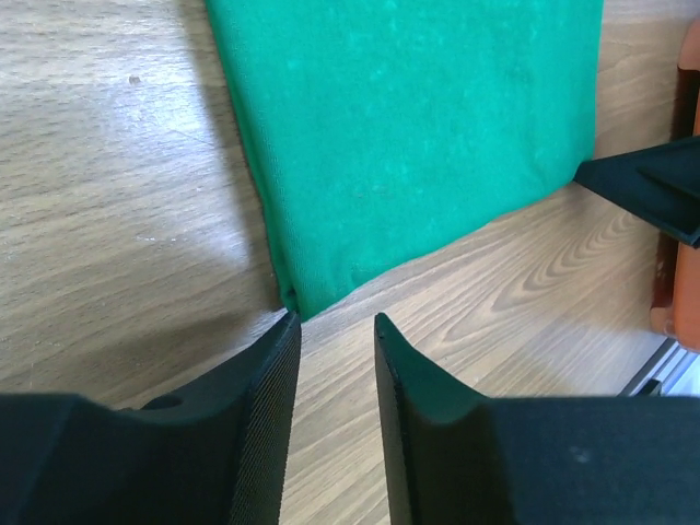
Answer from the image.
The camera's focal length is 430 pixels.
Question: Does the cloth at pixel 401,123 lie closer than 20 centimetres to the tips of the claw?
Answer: yes

